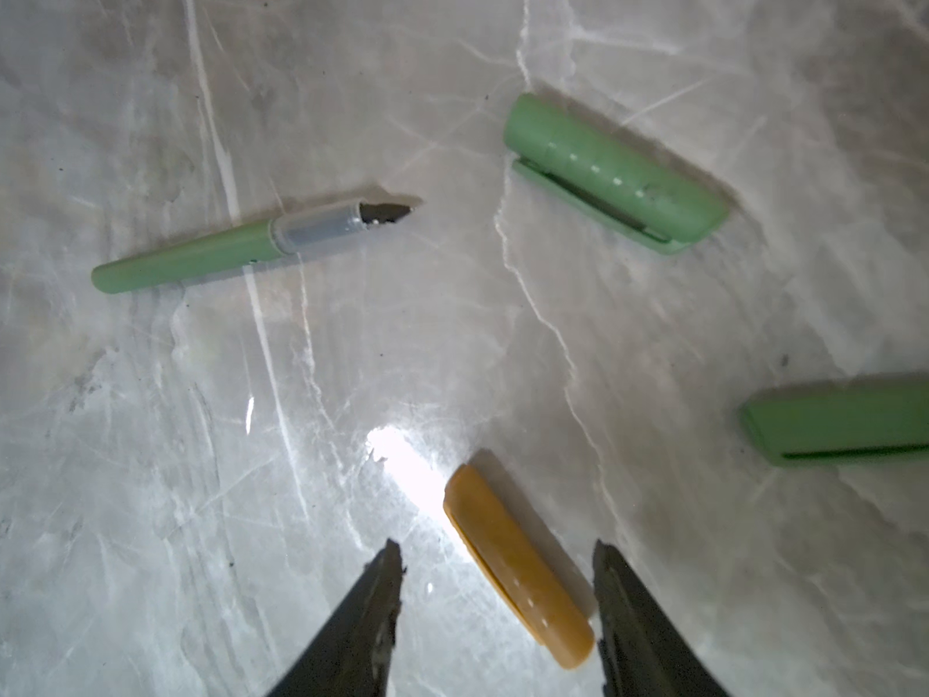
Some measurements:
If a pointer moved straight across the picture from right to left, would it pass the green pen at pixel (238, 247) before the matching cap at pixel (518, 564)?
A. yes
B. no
B
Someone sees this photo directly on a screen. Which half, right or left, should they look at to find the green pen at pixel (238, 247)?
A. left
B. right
A
